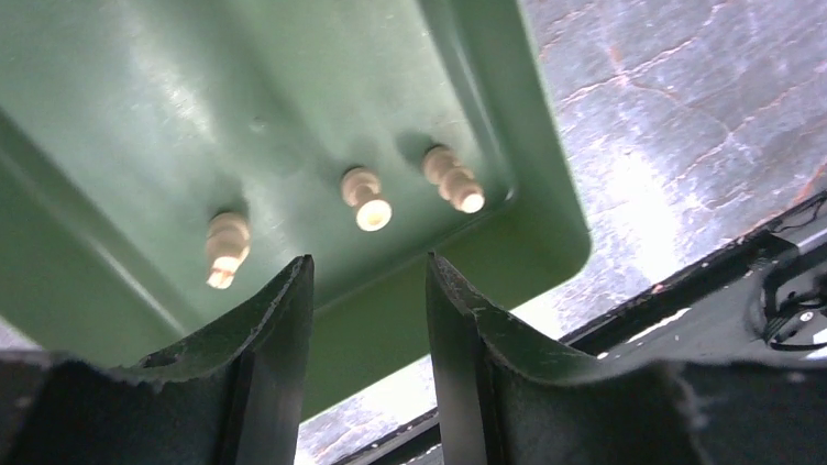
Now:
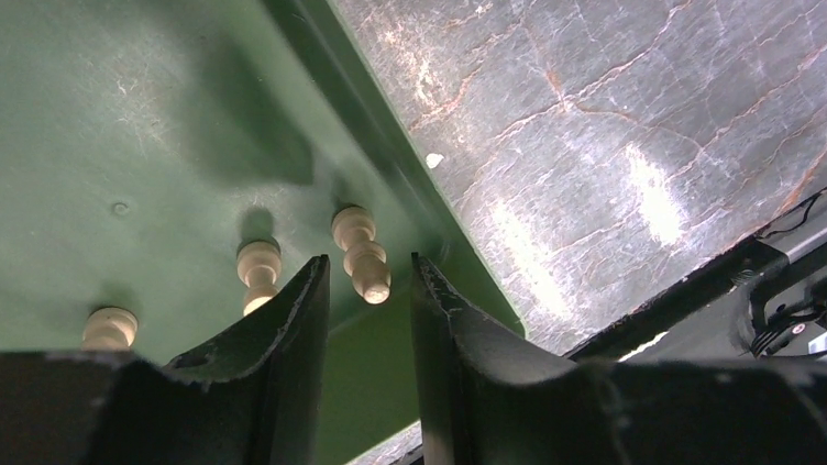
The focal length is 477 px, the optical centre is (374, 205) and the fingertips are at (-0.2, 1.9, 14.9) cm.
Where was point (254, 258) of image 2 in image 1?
[359, 178]
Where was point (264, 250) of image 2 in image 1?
[368, 172]
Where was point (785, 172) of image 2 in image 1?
[800, 165]
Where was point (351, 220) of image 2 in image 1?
[442, 155]
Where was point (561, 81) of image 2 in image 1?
[621, 58]
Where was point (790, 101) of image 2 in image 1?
[807, 99]
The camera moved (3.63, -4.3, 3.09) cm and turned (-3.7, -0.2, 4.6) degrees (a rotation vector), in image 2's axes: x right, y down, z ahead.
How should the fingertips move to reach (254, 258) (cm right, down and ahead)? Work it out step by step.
In image 1: (359, 178)
Lens distortion: small
Corrected for the turn = (359, 178) rotated by (3.7, 0.2, -4.6) degrees = (357, 148)
Disparity in y = 148 − 258 = -110 px
Pixels from centre = 148 − 205 = -57 px
Depth = (focal length × move down − pixels from centre × move ahead) / disparity = (477 × (-4.3) − (-57) × 3.09) / (-110) = (-2051.1 − (-176.13)) / (-110) = -1874.97 / (-110) = 17.0 cm
Right of the camera = (x − centre x) × depth / focal length = (254 − 374) × 17.0 / 477 = -4.3 cm
Down from the camera = (y − centre y) × depth / focal length = (258 − 205) × 17.0 / 477 = 1.9 cm
From the fingertips = (right, down, depth) − fingertips = (-4.3, 1.9, 17.0) − (-0.2, 1.9, 14.9) = (-4.1, 0.0, 2.1) cm
Between the fingers? maybe
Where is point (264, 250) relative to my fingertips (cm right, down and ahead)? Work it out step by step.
In image 1: (368, 172)
Lens distortion: small
Corrected for the turn = (368, 172) rotated by (3.7, 0.2, -4.6) degrees = (366, 141)
Disparity in y = 141 − 250 = -109 px
Pixels from centre = 141 − 205 = -64 px
Depth = (focal length × move down − pixels from centre × move ahead) / disparity = (477 × (-4.3) − (-64) × 3.09) / (-109) = (-2051.1 − (-197.76)) / (-109) = -1853.34 / (-109) = 17.0 cm
Right of the camera = (x − centre x) × depth / focal length = (264 − 374) × 17.0 / 477 = -3.9 cm
Down from the camera = (y − centre y) × depth / focal length = (250 − 205) × 17.0 / 477 = 1.6 cm
From the fingertips = (right, down, depth) − fingertips = (-3.9, 1.6, 17.0) − (-0.2, 1.9, 14.9) = (-3.7, -0.3, 2.1) cm
Between the fingers? no
